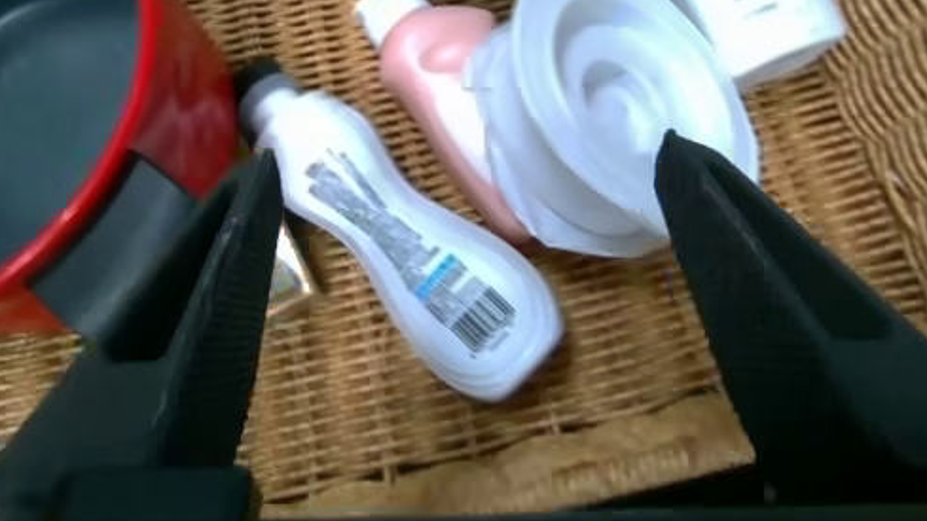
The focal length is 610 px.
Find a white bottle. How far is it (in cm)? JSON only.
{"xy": [465, 292], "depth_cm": 20.0}
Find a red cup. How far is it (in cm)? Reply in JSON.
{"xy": [33, 112], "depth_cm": 23.1}
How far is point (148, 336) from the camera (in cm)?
8.1
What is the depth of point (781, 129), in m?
0.251
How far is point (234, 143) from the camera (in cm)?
21.9
